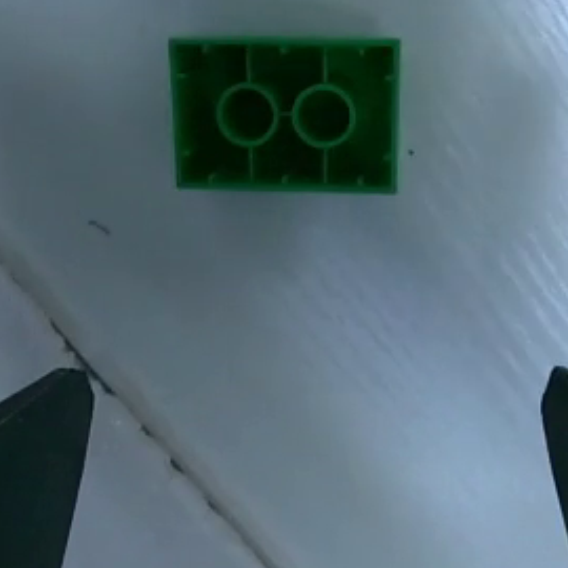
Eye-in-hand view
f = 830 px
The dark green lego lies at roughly 17.1 centimetres from the camera.
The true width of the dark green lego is 3.1 centimetres.
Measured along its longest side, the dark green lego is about 4.6 centimetres.
